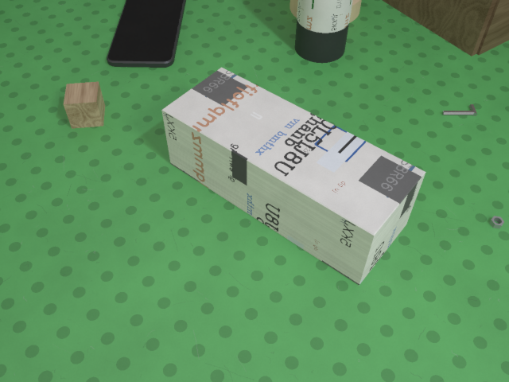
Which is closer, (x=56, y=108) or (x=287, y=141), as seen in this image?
(x=287, y=141)

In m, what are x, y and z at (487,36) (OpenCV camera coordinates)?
(0.268, -0.178, 0.609)

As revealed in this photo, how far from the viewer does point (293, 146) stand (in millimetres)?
428

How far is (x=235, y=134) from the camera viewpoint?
0.437 metres

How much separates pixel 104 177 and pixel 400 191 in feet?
0.886

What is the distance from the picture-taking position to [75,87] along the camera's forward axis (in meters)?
0.534

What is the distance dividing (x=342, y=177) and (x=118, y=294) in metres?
0.197

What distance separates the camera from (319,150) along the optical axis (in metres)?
0.426

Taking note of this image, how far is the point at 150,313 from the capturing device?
40.8cm

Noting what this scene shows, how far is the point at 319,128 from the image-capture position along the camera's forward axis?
44.2cm

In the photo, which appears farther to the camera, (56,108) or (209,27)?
(209,27)

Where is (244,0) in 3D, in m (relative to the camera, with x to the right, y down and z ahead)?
(-0.013, -0.253, 0.705)

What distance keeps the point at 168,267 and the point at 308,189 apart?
0.134 meters

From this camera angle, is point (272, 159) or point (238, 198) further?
point (238, 198)

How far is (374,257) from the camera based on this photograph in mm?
415

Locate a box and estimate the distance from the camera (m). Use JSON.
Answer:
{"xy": [293, 171], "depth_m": 0.410}

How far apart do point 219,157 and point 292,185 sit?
0.246 ft

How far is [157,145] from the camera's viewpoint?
52.7cm
